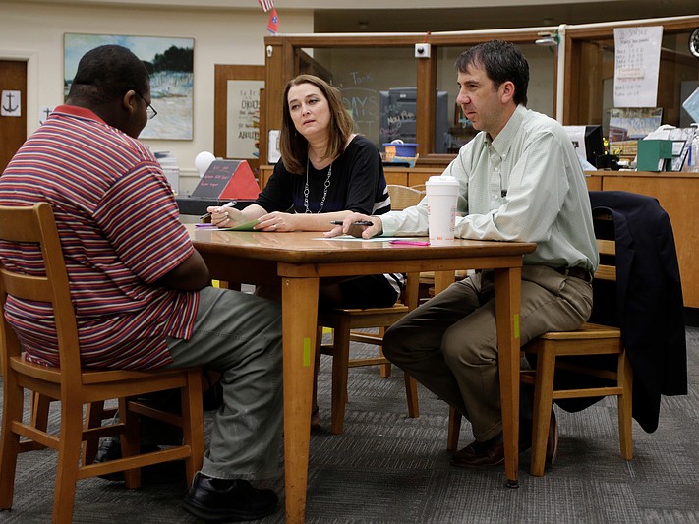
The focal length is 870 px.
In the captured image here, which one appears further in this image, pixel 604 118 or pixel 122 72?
pixel 604 118

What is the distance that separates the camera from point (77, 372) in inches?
71.9

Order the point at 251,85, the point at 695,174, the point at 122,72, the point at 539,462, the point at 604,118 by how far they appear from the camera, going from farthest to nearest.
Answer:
the point at 251,85 > the point at 604,118 > the point at 695,174 > the point at 539,462 > the point at 122,72

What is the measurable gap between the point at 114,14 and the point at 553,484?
8.78 m

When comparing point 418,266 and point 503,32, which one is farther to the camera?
point 503,32

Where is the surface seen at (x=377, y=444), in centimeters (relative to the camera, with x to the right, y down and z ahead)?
(9, 58, 276)

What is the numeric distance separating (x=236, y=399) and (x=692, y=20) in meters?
5.14

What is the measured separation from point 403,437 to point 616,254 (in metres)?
0.91

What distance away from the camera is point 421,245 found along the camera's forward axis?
2062mm

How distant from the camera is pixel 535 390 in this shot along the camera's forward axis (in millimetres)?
2432

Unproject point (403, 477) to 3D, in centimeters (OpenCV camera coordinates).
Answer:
(15, 60, 243)

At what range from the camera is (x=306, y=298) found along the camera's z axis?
1868 millimetres

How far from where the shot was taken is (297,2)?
9.64 m

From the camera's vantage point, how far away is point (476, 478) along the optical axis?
2.42m

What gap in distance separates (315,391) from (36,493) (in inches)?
40.0

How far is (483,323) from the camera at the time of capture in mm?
2364

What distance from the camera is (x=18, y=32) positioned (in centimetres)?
969

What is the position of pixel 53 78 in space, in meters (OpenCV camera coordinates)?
(-3.32, -2.06, 9.79)

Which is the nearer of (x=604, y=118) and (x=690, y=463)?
(x=690, y=463)

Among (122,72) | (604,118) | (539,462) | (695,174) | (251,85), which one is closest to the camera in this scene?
(122,72)

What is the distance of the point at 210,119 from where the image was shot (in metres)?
10.00

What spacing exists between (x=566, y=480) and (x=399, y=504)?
1.70 feet

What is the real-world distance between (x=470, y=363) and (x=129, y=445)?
915 mm
